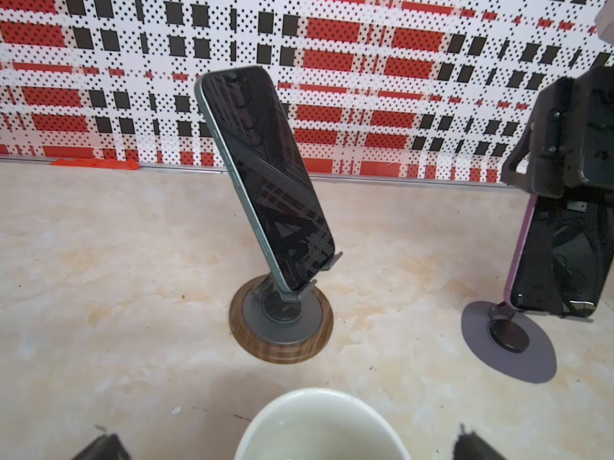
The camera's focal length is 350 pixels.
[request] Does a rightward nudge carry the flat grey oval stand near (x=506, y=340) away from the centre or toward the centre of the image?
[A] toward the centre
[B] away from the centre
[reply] [B]
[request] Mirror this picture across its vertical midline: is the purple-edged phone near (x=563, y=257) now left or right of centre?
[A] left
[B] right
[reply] [A]
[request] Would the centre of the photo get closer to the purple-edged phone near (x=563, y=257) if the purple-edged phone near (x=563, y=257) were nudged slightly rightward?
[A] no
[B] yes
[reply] [A]
